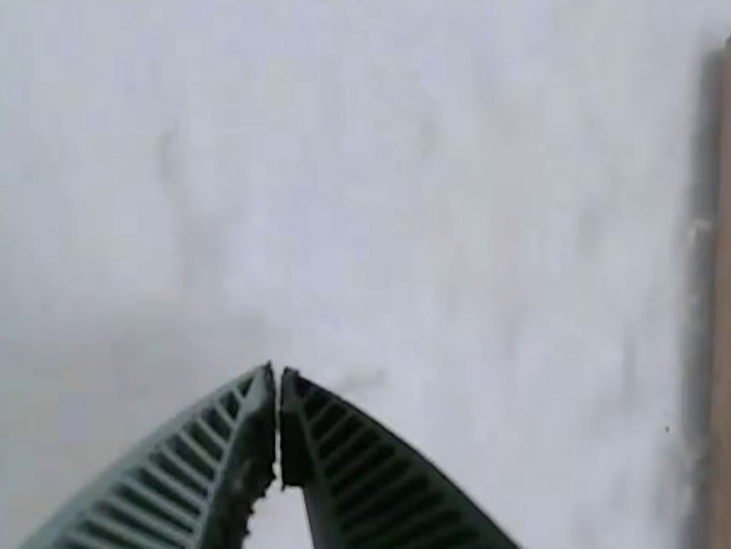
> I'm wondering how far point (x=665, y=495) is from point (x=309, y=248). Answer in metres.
Between point (x=309, y=248) and point (x=665, y=495), the distance is 0.092 meters.
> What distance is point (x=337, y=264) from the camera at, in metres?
Point (x=337, y=264) appears at a camera distance of 0.168 meters.
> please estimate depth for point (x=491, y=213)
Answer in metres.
Point (x=491, y=213) sits 0.170 meters from the camera.
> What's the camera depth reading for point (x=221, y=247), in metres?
Measured from the camera, point (x=221, y=247) is 0.168 meters away.
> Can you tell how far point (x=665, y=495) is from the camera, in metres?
Point (x=665, y=495) has a depth from the camera of 0.158 meters.
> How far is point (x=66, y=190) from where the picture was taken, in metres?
The distance between the lens and point (x=66, y=190) is 0.171 meters.
